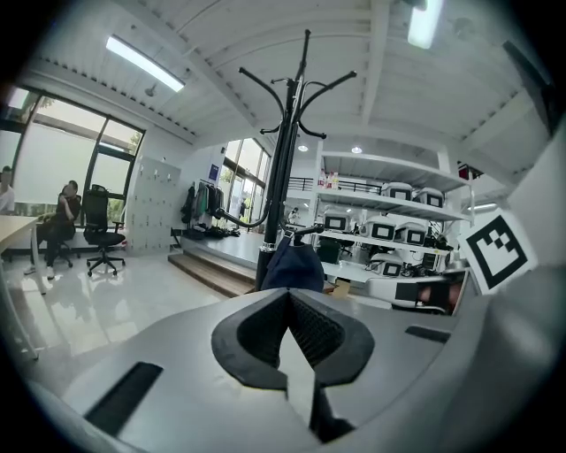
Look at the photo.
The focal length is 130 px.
<question>Can you tell me whether point (x=256, y=254) or the point at (x=294, y=265) is closer to the camera? Reply in plain English.</question>
<answer>Point (x=256, y=254) and the point at (x=294, y=265) differ in depth, and the closer of them is the point at (x=294, y=265).</answer>
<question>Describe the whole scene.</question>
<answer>A gripper with black jaws is in front of a black coat rack and a dark blue fabric item in a bright, white-ceilinged room. Behind the rack are white shelves holding bins, with clothes hanging further back near a raised wooden step. On the left, people sit near large windows, close to an empty black office chair and a row of pale lockers.</answer>
<question>Give me the direct distance from the point at (x=294, y=265) to point (x=169, y=159). Reply in plain English.</question>
<answer>The segment joining the point at (x=294, y=265) and point (x=169, y=159) has a length of 3.84 m.</answer>
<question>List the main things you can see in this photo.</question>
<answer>A black coat rack, a dark blue fabric item, black gripper jaws, white shelves holding bins, lockers, an office chair, seated people, hanging clothes and a black-and-white square marker.</answer>
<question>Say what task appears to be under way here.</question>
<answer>The gripper seems to be hanging a dark blue fabric item on the coat rack or taking it off.</answer>
<question>How far from point (x=161, y=235) is point (x=349, y=127)? Reply in plain English.</question>
<answer>The 3D distance between point (x=349, y=127) and point (x=161, y=235) comes to 4.05 m.</answer>
